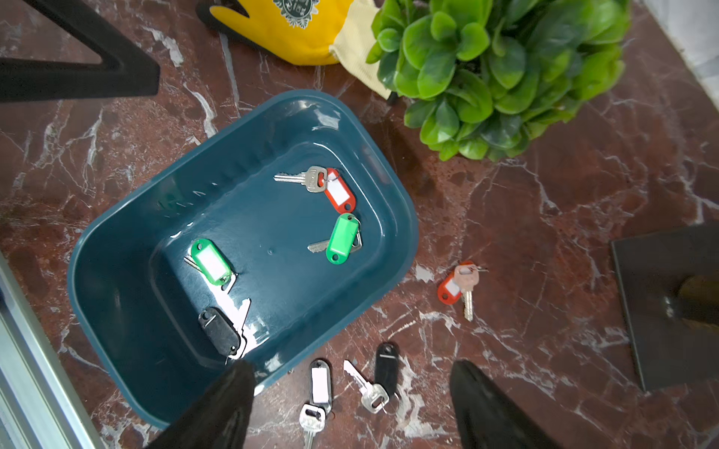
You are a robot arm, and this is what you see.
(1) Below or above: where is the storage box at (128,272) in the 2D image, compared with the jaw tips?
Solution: above
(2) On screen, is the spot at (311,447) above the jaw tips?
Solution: no
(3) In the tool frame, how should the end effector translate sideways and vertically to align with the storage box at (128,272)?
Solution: left 0.200 metres, down 0.046 metres
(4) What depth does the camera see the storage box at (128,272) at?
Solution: 0.224 metres
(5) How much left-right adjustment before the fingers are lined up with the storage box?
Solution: left 0.200 metres
